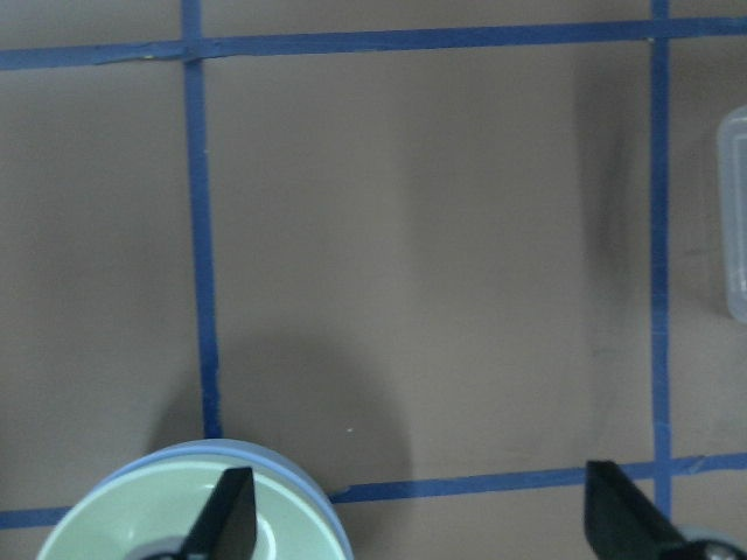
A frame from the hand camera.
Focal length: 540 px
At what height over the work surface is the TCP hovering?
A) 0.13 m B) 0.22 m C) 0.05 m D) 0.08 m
A
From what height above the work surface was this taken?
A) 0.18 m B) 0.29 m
B
